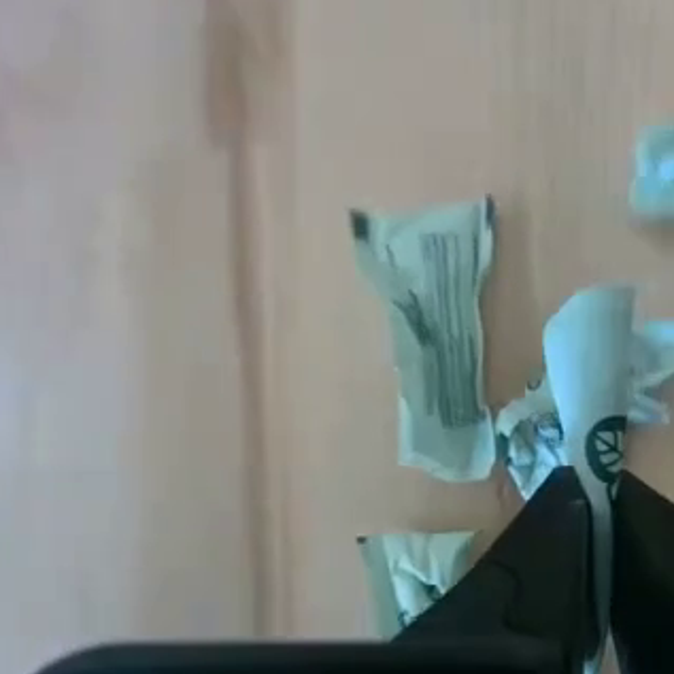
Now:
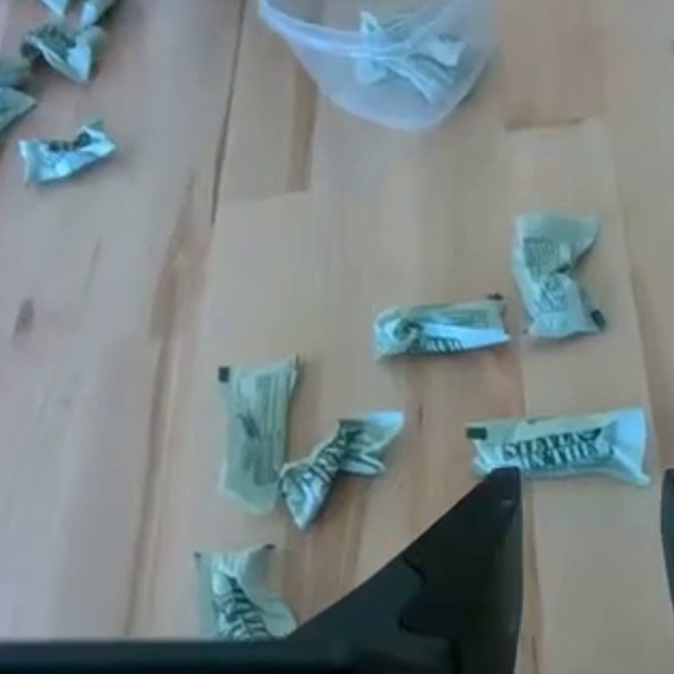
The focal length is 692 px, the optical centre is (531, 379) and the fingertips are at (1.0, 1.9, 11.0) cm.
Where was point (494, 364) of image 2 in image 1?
out of view
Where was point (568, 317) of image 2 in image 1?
out of view
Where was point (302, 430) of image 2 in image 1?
[506, 332]
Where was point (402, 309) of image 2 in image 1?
out of view
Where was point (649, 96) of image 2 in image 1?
out of view
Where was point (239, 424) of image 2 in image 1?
[400, 318]
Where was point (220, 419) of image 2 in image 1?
[366, 306]
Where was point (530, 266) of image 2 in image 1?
out of view
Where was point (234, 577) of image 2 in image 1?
[433, 584]
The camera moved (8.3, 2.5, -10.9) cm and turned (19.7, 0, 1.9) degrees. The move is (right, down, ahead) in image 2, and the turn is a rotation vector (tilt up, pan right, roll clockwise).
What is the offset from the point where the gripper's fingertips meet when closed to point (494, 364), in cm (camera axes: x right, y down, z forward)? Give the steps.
In image 1: out of view, so can't triangulate
Estimated depth ≈ 26.8 cm
Right of the camera = (x - centre x) · depth / focal length = (494 - 531) · 26.8 / 692 = -1.4 cm
Down from the camera = (y - centre y) · depth / focal length = (364 - 379) · 26.8 / 692 = -0.6 cm
From the fingertips = (right, down, depth) - fingertips = (-1.4, -0.6, 26.8) - (1.0, 1.9, 11.0) = (-2.4, -2.5, 15.8) cm
Would the fingertips close on that exact spot? no
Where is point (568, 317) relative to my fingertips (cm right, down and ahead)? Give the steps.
In image 1: out of view, so can't triangulate
Estimated depth ≈ 25.6 cm
Right of the camera = (x - centre x) · depth / focal length = (568 - 531) · 25.6 / 692 = 1.4 cm
Down from the camera = (y - centre y) · depth / focal length = (317 - 379) · 25.6 / 692 = -2.3 cm
From the fingertips = (right, down, depth) - fingertips = (1.4, -2.3, 25.6) - (1.0, 1.9, 11.0) = (0.4, -4.2, 14.6) cm
Would the fingertips close on that exact spot? no
